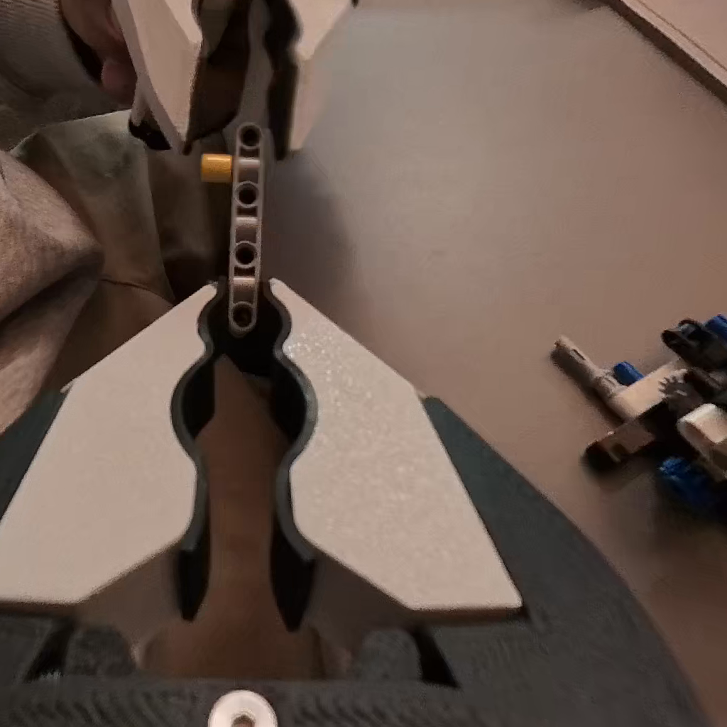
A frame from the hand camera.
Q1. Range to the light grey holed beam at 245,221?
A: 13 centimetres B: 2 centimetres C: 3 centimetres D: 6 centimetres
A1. A

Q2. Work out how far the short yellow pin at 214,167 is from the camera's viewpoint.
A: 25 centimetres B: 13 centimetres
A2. B

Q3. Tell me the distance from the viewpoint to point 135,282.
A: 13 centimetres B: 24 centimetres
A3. B

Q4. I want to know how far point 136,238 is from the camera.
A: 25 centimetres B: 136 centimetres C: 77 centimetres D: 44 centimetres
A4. A

